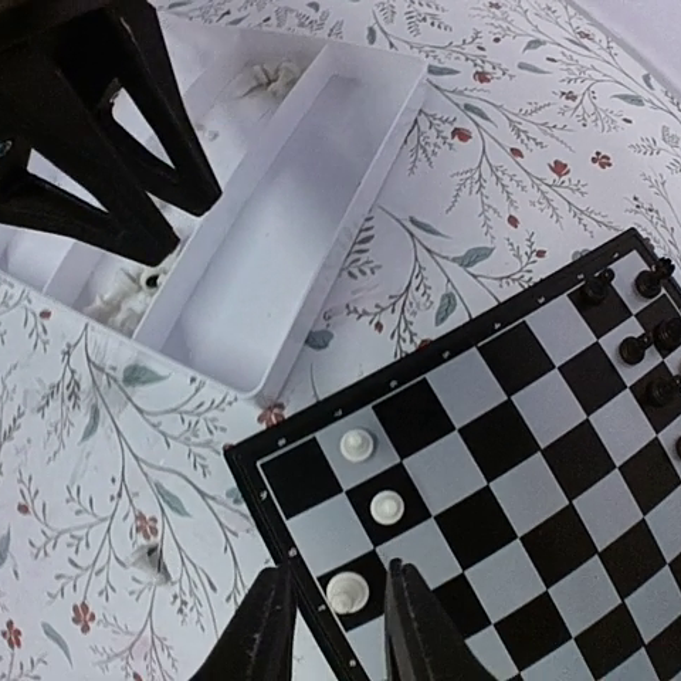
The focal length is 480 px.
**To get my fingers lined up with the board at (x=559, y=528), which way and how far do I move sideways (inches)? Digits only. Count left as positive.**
-4.4

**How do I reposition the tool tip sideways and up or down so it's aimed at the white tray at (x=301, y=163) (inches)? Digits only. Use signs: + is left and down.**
(0.8, -2.4)

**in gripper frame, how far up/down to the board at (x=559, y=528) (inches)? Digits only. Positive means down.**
3.4

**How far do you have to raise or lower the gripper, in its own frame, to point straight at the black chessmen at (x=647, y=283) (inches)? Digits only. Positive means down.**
-0.5

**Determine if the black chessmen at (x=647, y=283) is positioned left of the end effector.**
No.

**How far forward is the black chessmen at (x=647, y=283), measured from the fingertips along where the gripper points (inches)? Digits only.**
6.6

